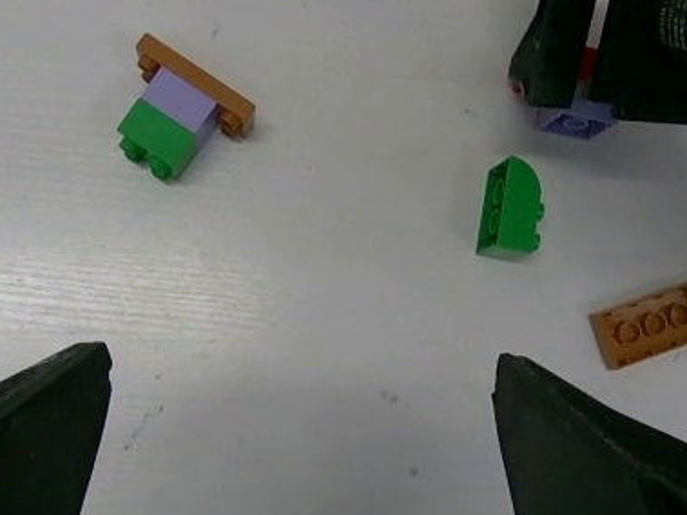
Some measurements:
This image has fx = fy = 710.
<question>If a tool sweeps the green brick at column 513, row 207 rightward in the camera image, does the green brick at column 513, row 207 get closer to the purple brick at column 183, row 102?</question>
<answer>No</answer>
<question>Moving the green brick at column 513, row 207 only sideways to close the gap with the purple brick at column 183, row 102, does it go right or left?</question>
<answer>Left</answer>
